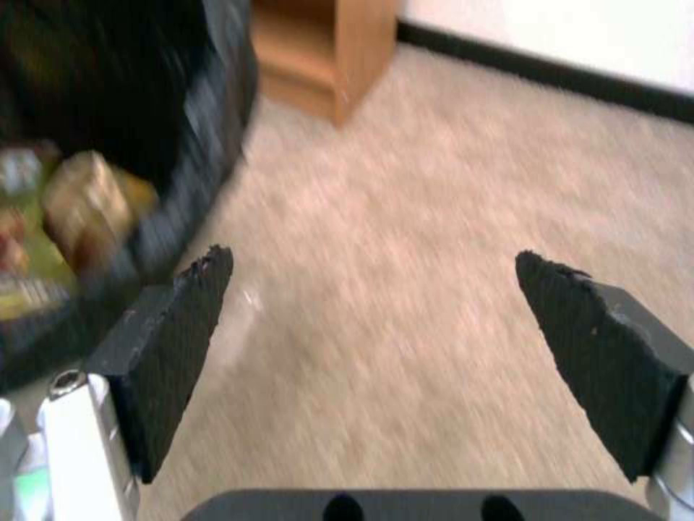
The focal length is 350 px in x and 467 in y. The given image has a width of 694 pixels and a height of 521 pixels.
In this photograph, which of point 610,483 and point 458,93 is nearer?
point 610,483

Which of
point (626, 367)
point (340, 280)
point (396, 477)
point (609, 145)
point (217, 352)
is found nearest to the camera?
point (626, 367)

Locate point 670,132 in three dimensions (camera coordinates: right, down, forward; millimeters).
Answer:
(691, -207, 751)

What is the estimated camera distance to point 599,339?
85 mm

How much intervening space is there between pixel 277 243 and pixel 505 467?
0.345 meters

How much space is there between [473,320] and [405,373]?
0.112 metres

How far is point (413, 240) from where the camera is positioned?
1.710 feet

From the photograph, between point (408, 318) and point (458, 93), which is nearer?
point (408, 318)

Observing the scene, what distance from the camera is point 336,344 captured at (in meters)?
0.415

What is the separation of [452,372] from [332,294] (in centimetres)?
16.2

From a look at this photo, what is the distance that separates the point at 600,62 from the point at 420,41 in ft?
1.366

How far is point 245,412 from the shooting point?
0.364 m

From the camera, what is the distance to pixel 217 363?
39.3 centimetres

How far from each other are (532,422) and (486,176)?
35.1 centimetres

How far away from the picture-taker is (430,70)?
84.8 centimetres

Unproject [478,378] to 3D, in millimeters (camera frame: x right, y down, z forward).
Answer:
(149, 100, 402)

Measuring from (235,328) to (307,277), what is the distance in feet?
0.345

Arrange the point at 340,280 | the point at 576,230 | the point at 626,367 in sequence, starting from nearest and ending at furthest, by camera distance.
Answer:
the point at 626,367
the point at 340,280
the point at 576,230

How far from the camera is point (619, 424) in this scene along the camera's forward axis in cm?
8.0

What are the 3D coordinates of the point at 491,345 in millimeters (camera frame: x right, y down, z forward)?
(174, 77, 428)

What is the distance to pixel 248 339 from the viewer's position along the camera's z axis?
1.351 ft

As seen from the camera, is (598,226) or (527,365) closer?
(527,365)

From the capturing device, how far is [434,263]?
19.65 inches
